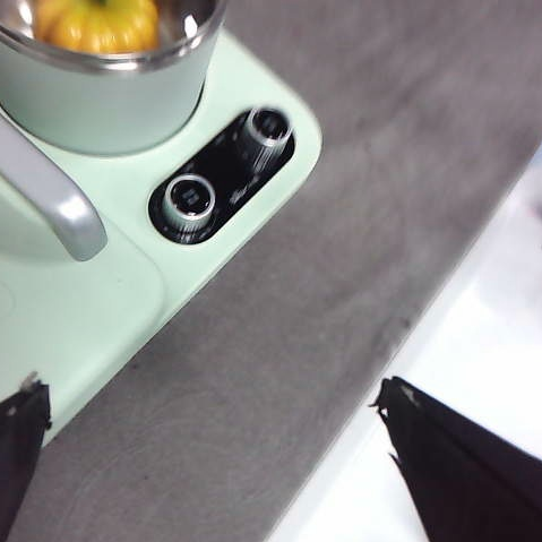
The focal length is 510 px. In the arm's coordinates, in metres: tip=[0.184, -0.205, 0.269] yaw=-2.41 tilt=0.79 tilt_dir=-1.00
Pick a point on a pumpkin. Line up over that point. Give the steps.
Pumpkin: pixel (101, 27)
Spot straight below the gripper: (162, 466)
Offset right in the picture ≈ -0.052 m
Offset up in the picture ≈ 0.238 m
Picture right, in the arm's axes = (cos(yaw), sin(yaw)) = (cos(-2.41), sin(-2.41)) = (-0.744, -0.668)
Picture up, in the arm's axes = (-sin(yaw), cos(yaw)) = (0.668, -0.744)
Move = offset right × picture right + offset up × picture up = -0.052 × (-0.744, -0.668) + 0.238 × (0.668, -0.744) = (0.198, -0.142) m
Goal = tip + move = (0.184, -0.205) + (0.198, -0.142) = (0.382, -0.347) m
Distance to move = √(0.198² + (-0.142)²) = 0.244 m
Lined up to begin with (within 0.02 m)? 0.244 ≥ 0.02, so no
